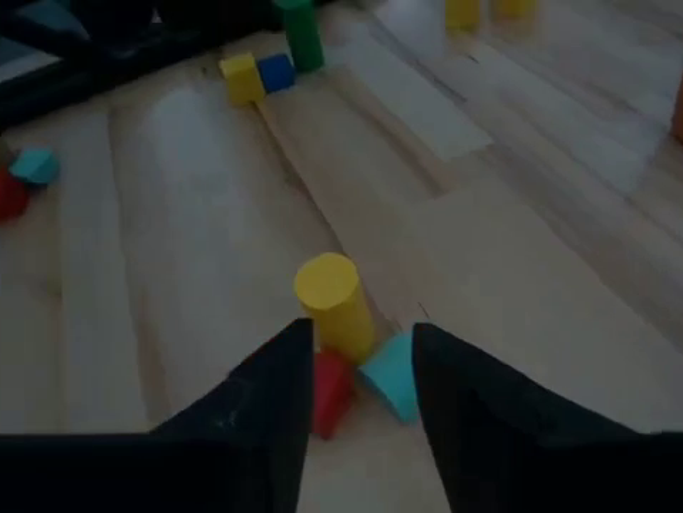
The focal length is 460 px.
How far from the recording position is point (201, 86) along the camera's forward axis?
1.533 ft

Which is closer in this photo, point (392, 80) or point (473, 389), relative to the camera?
point (473, 389)

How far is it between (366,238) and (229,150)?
161mm

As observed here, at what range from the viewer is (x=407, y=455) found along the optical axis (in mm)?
211

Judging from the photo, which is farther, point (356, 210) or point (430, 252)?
point (356, 210)

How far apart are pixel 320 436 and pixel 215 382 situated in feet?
0.230

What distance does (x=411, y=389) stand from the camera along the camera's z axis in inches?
8.55

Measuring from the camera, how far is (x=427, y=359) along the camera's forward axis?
0.305 ft

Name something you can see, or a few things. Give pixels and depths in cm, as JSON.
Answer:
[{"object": "smooth yellow cylinder", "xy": [330, 298], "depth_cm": 20.0}, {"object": "red block", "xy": [330, 391], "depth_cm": 20.6}, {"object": "light blue block", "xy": [394, 376], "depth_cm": 21.7}]

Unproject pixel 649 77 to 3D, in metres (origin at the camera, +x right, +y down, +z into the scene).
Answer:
(0.230, -0.133, 0.351)

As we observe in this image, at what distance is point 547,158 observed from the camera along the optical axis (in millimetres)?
316

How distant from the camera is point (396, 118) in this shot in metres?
0.373

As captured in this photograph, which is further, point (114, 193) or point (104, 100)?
point (104, 100)

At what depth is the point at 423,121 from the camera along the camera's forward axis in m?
0.365

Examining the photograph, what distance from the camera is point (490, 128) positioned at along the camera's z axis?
0.346m

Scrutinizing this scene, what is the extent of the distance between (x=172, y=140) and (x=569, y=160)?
323mm

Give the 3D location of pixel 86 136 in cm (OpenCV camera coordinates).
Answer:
(-25.3, -11.9, 44.7)

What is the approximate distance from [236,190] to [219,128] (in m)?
0.092
